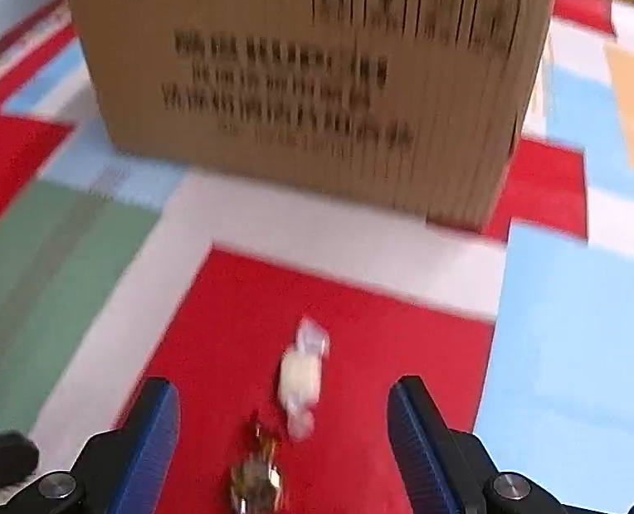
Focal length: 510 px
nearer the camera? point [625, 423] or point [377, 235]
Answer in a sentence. Point [625, 423] is nearer.
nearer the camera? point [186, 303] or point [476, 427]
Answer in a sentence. Point [476, 427] is nearer.
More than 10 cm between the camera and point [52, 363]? Yes.
